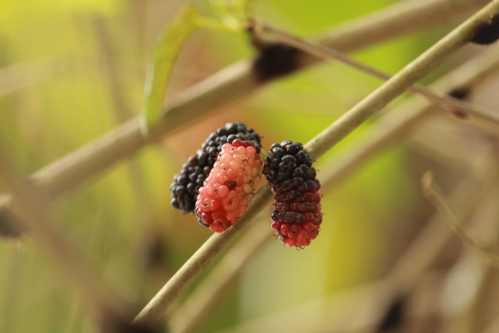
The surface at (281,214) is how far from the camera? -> That's 14.0 cm.
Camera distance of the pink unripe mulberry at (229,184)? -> 13.9 cm or so.
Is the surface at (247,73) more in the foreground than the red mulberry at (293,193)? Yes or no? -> no
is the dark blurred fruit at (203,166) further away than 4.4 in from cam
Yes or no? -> yes
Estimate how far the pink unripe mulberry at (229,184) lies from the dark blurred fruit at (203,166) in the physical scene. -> ~1.9 cm
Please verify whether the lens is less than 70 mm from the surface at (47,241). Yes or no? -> no
